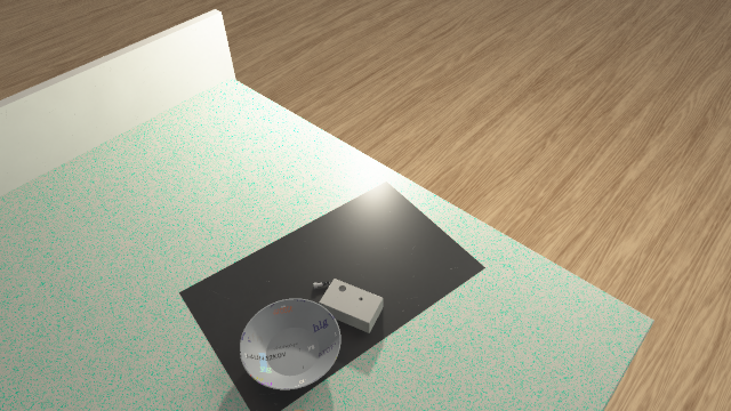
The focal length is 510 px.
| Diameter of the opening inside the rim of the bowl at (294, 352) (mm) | 125 |
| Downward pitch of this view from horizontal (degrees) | 46 |
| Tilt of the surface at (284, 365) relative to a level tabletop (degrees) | 0 |
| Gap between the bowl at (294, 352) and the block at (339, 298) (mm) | 10 |
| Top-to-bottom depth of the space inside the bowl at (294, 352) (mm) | 25 |
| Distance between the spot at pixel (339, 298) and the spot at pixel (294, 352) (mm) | 93 |
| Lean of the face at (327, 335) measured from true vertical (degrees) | 51 |
